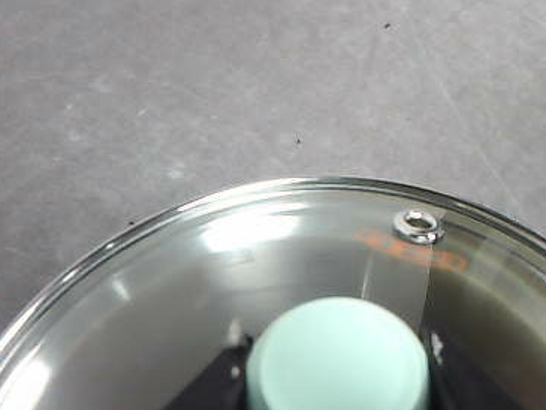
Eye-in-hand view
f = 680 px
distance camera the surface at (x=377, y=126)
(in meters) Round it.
The range from the camera to the surface at (x=377, y=126) is 0.40 metres.

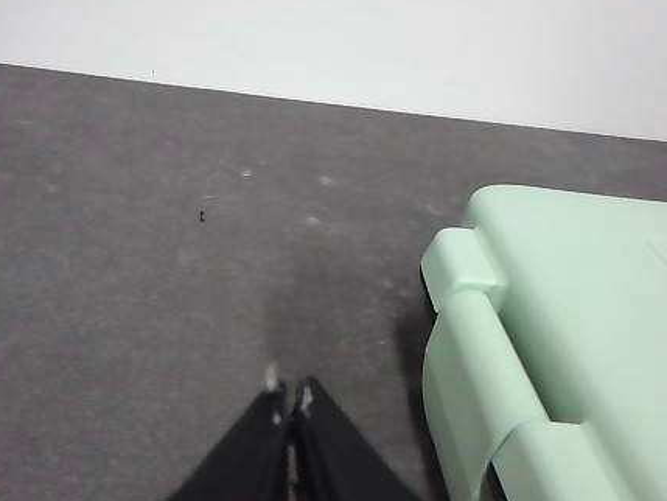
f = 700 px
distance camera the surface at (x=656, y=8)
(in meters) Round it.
The range from the camera to the surface at (x=656, y=8) is 0.70 metres.

